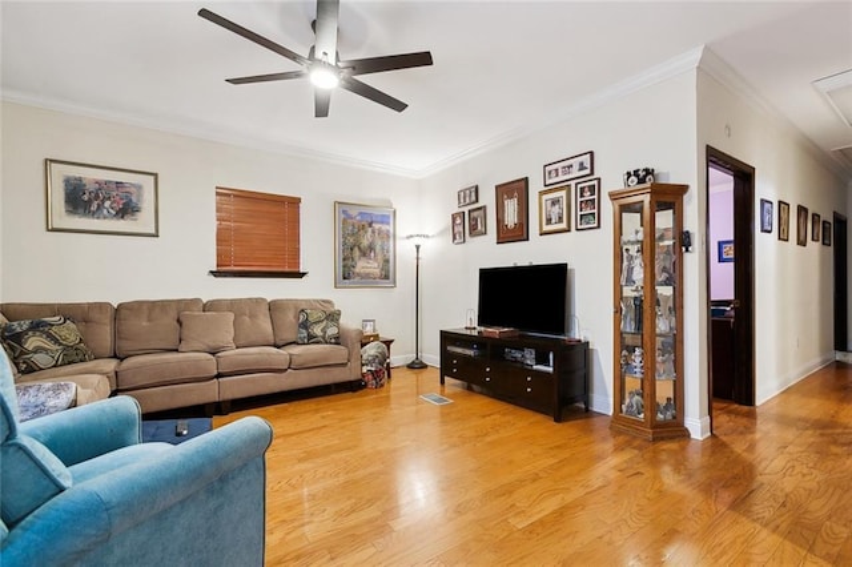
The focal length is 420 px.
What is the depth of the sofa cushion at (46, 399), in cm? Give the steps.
Edges: (17, 403), (77, 396)
Actual span ≈ 31.3 cm
Span in the image = √((77 - 17)² + (403 - 396)²) = 60 px
Depth = focal length × actual span / span in the image = 420 × 31.3 / 60 = 219.1 cm
